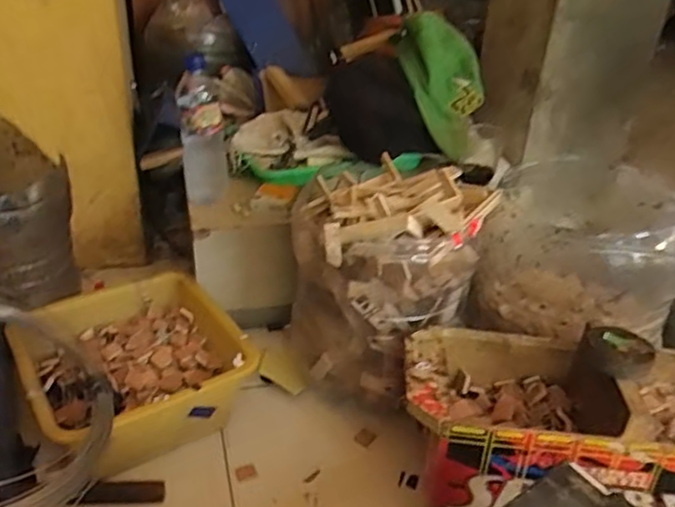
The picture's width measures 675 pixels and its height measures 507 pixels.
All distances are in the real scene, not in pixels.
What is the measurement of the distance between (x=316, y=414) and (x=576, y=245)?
401 millimetres

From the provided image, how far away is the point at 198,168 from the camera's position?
938 millimetres

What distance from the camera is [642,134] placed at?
227.9 cm

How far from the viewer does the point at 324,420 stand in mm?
843

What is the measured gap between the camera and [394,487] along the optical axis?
76.0cm

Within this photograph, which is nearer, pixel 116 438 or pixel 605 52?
pixel 116 438

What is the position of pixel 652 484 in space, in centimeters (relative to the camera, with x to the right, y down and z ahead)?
(30.7, 22.7, 63.3)

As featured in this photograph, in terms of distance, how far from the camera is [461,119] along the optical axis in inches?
41.81

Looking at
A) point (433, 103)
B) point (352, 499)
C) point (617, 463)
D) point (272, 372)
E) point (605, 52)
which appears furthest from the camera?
point (605, 52)

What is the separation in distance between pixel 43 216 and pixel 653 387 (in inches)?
31.40

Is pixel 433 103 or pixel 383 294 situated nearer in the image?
pixel 383 294

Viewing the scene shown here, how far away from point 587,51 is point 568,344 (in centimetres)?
67.2

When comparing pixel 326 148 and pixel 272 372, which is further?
pixel 326 148

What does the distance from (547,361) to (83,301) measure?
632 millimetres

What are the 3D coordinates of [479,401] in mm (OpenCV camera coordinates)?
(171, 181, 767)

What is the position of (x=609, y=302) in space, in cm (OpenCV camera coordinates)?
(30.7, 5.7, 73.5)

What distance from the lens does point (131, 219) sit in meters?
1.105

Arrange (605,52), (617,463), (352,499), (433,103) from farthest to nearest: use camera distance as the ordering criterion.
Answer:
1. (605,52)
2. (433,103)
3. (352,499)
4. (617,463)

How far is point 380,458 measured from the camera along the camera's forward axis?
800 mm

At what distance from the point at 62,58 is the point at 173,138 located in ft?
0.818

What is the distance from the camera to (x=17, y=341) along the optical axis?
2.506ft

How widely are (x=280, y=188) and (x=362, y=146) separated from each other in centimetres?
18.4

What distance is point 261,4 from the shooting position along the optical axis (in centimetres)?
128.1
